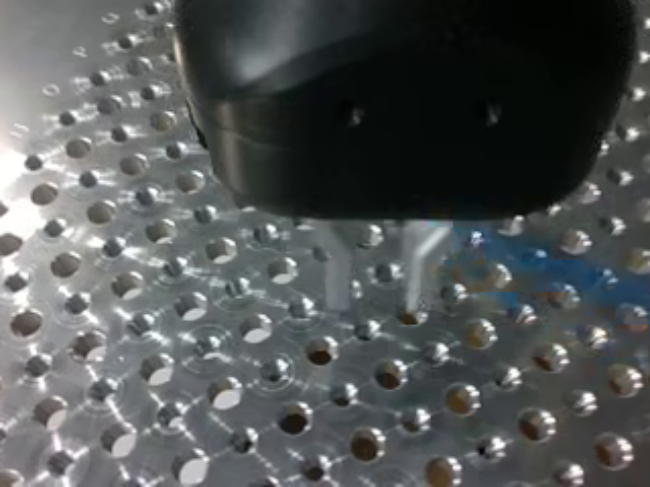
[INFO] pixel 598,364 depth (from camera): 16.9cm
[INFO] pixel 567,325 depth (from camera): 17.5cm
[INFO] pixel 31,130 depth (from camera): 21.1cm
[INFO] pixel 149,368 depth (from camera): 16.9cm
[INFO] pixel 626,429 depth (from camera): 16.0cm
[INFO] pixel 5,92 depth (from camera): 22.1cm
